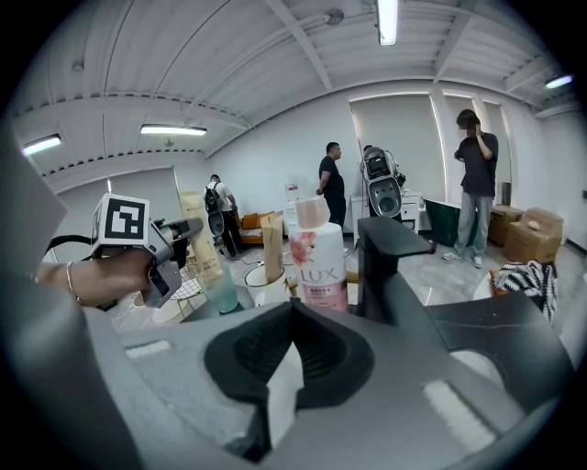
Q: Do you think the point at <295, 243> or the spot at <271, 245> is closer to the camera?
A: the point at <295, 243>
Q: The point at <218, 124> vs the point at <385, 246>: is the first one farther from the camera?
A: yes
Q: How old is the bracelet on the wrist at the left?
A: I can't tell its age from the photo.
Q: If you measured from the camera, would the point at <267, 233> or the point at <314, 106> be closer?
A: the point at <267, 233>
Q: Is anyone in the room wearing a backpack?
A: Yes, a person standing on the left side of the room has one on.
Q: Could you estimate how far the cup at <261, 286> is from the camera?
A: approximately 216 mm
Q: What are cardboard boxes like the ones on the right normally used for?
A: They are normally used for storing or shipping things.
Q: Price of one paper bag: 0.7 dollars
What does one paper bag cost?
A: 0.7 dollars
